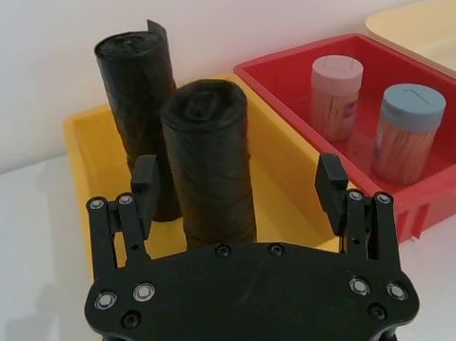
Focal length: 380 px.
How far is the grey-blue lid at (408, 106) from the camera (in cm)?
28.7
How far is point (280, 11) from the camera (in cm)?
44.7
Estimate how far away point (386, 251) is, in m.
0.135
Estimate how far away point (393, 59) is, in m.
0.416
